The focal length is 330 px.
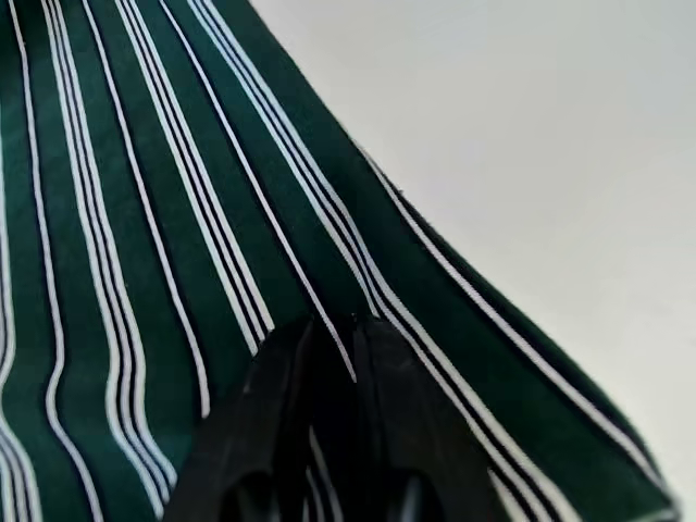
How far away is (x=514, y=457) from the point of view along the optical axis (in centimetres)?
9.3

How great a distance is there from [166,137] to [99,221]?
0.041m

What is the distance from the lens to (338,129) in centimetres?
11.4

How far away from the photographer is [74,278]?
11.6 cm

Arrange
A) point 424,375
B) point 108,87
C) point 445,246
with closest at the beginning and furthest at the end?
point 424,375, point 445,246, point 108,87

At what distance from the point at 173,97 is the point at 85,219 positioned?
0.202ft

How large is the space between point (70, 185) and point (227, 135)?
70mm

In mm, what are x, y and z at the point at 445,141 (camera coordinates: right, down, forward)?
(34, -48, 111)

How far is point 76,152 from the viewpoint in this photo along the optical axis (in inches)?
5.52

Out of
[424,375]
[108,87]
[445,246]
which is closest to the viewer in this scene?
[424,375]

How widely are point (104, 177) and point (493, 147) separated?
0.479ft

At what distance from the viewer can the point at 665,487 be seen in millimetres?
91

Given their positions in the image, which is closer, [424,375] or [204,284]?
[424,375]

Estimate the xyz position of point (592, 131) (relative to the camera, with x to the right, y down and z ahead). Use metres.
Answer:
(0.081, -0.051, 0.109)

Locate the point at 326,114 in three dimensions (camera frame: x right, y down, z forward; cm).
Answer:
(-0.7, -6.1, 11.8)

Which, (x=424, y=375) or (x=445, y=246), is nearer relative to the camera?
(x=424, y=375)

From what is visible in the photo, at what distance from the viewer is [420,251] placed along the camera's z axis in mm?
100

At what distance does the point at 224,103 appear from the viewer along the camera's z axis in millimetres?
131

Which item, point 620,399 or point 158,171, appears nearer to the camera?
point 620,399

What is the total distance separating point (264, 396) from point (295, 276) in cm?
4.7

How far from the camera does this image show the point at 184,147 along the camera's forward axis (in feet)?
0.421

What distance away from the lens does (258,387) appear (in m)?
0.065
